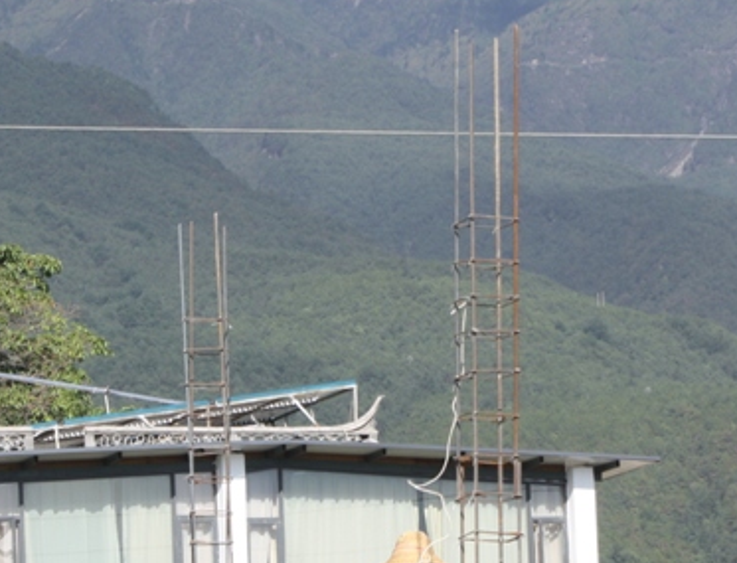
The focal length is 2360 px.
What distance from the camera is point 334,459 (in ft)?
86.3

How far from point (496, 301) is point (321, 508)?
33.9 ft

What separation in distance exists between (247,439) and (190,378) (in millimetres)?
3210

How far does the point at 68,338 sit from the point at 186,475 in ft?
55.3

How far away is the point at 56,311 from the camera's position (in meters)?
43.7

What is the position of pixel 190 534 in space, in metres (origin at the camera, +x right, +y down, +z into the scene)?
(-1.88, 2.67, 24.92)

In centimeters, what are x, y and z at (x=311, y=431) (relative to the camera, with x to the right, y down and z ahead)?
(-68, 179, 2819)

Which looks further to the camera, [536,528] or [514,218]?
[536,528]

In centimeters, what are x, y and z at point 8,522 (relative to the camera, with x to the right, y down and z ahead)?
(-394, 264, 2579)

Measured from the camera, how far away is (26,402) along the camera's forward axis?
41080mm

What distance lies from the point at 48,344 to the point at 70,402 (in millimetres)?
1109

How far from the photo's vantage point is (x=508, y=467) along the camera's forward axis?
92.1 ft

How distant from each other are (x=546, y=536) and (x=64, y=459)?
5.77 m

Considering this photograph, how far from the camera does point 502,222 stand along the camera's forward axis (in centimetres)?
1578

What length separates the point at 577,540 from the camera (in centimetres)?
2757

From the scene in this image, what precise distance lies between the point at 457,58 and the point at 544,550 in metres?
8.96

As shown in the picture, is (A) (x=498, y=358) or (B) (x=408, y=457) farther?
(B) (x=408, y=457)

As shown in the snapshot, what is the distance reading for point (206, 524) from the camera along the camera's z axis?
2588 centimetres

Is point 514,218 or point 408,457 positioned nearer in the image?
point 514,218

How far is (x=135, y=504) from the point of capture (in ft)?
85.0

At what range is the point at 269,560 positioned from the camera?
25987 millimetres
